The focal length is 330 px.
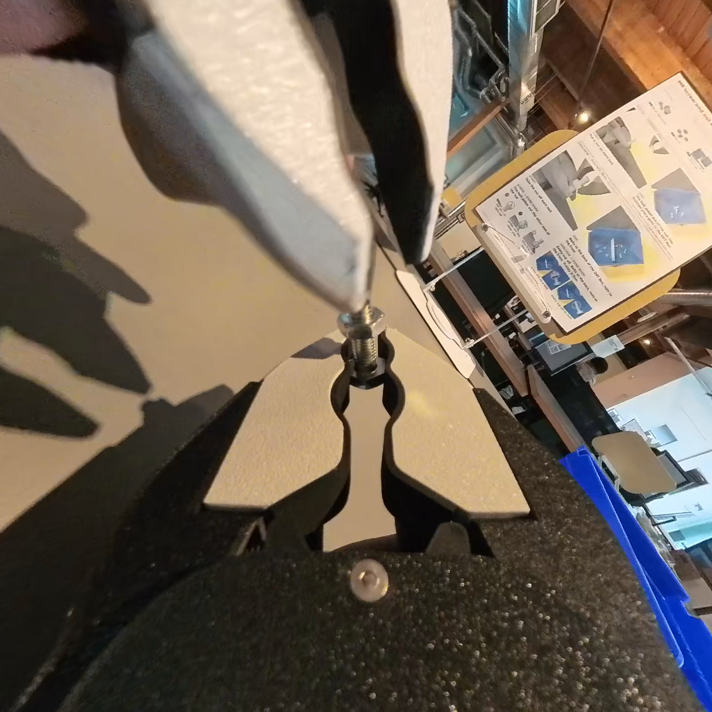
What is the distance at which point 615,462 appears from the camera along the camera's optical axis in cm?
168.6

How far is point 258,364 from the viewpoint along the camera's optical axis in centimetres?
19.8

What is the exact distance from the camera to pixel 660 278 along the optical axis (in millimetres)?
528

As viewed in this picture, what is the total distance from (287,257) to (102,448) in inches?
4.13

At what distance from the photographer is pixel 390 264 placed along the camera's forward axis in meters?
0.586

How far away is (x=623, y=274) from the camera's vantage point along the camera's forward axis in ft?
1.768

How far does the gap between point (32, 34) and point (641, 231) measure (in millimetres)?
737

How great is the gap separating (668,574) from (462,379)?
1.685ft

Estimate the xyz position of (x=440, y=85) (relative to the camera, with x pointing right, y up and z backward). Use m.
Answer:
(0.020, 0.063, -0.075)

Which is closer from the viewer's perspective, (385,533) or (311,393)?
(311,393)

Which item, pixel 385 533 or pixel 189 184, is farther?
pixel 385 533

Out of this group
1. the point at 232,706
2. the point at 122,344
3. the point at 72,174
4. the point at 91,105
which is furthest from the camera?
the point at 91,105

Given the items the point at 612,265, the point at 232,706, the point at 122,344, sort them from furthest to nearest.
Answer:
the point at 612,265
the point at 122,344
the point at 232,706

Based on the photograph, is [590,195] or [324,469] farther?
[590,195]

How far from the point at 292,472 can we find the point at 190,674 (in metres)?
0.032

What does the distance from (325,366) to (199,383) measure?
0.298 ft

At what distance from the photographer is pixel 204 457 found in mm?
73

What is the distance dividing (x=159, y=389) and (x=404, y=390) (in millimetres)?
113

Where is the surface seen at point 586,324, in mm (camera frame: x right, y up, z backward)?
(403, 55, -556)

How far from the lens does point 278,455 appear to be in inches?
2.86

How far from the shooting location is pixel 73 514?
103mm

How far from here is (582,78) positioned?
4.319 metres

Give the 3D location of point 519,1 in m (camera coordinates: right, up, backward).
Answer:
(1.733, 3.750, -3.355)
